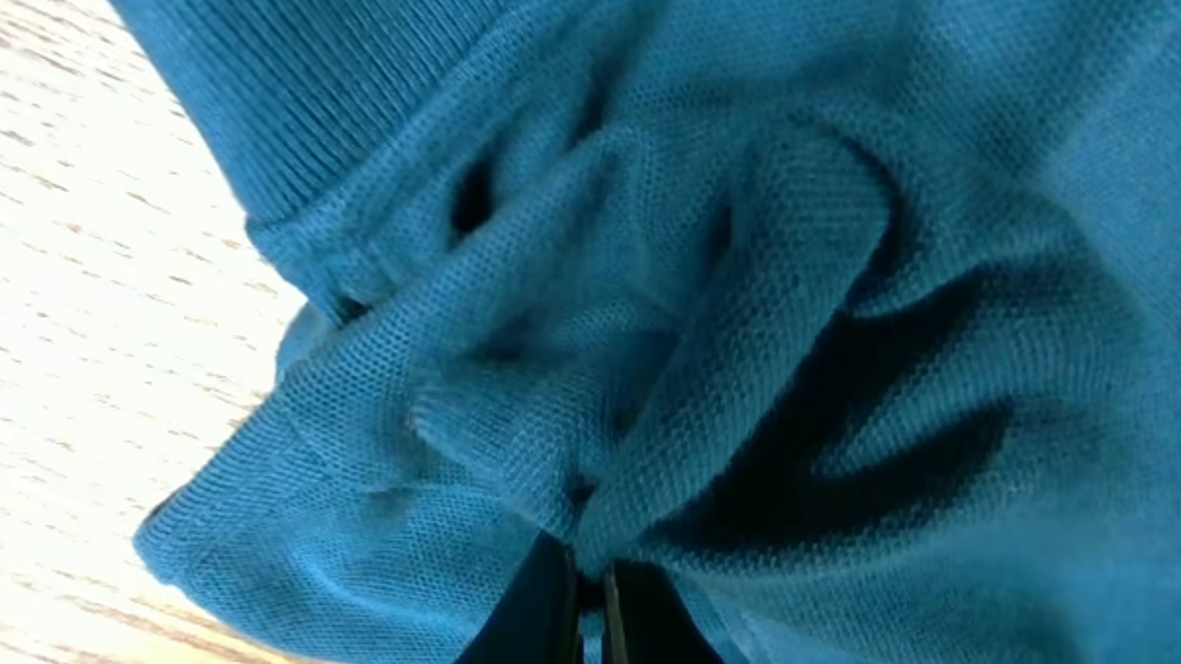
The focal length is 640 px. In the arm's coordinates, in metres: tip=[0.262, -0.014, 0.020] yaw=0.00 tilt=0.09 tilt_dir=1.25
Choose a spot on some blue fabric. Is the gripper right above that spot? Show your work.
Blue fabric: pixel (743, 232)
Going straight down, the gripper lands at: (590, 434)
Gap right in the picture: about 0.023 m
Gap up in the picture: about 0.043 m
Picture right, in the arm's axes = (cos(yaw), sin(yaw)) = (cos(0.00), sin(0.00)) = (1.000, 0.000)
Picture up, in the arm's axes = (-sin(yaw), cos(yaw)) = (0.000, 1.000)
Move = gap right * picture right + gap up * picture up = 0.023 * (1.000, 0.000) + 0.043 * (0.000, 1.000) = (0.023, 0.043) m
New position = tip + move = (0.262, -0.014) + (0.023, 0.043) = (0.285, 0.029) m
Distance to move = sqrt(0.023^2 + 0.043^2) = 0.049 m
Lined up (within 0.02 m)? 0.049 >= 0.02, so no
